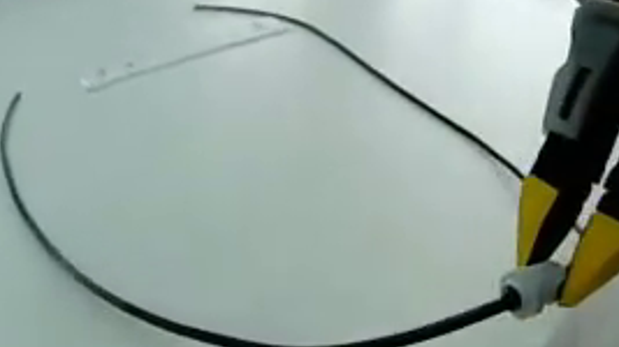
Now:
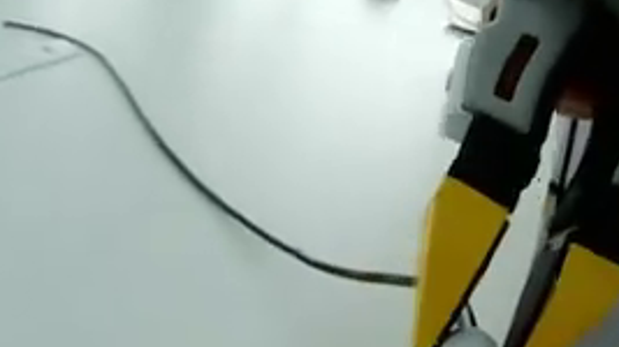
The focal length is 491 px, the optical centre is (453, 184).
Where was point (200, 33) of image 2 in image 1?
[401, 12]
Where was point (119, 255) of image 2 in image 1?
[367, 177]
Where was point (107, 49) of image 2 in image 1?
[320, 23]
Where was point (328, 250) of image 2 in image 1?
hidden
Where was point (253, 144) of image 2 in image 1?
[472, 99]
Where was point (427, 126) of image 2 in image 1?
hidden
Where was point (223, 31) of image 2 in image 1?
[422, 10]
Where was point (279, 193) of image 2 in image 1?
[502, 136]
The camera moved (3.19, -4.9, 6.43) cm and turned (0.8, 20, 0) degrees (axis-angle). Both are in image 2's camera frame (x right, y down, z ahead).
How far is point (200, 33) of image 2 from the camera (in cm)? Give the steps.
In image 1: (401, 12)
Lens distortion: too large to triangulate
Depth ≈ 63.9 cm
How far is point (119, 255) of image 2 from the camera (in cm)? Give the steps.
In image 1: (367, 177)
Lens distortion: too large to triangulate
Depth ≈ 27.7 cm
